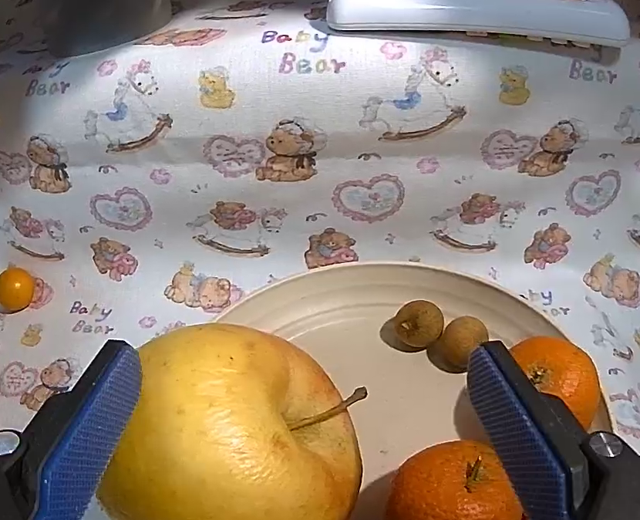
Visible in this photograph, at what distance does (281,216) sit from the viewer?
0.819ft

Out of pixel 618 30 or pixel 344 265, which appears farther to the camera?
pixel 344 265

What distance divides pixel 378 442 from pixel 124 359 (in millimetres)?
128

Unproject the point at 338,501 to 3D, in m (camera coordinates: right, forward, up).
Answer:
(0.006, 0.127, -0.072)

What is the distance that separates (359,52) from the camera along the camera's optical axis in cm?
18.6

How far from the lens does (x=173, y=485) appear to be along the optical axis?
107mm

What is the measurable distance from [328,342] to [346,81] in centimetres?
12.5

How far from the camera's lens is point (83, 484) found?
75 mm

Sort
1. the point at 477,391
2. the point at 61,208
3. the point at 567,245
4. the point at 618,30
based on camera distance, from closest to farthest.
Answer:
the point at 477,391, the point at 618,30, the point at 61,208, the point at 567,245

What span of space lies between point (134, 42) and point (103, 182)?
0.07 m

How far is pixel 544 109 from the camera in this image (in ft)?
0.64

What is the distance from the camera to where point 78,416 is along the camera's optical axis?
7.9cm

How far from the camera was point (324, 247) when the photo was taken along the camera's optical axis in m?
0.27

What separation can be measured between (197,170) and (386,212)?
9.9 cm

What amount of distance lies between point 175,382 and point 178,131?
0.13 meters

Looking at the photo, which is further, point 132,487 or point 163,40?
point 163,40

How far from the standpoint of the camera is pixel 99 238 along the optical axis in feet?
0.85

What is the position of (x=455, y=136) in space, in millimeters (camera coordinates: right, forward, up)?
(63, 208, 56)

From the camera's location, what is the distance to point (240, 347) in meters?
0.14

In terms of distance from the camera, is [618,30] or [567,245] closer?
[618,30]

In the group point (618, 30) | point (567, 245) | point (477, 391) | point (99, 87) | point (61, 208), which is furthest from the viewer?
point (567, 245)

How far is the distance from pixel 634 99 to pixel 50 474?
0.26 m

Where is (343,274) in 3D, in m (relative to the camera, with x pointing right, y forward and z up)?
(0.012, 0.249, -0.008)
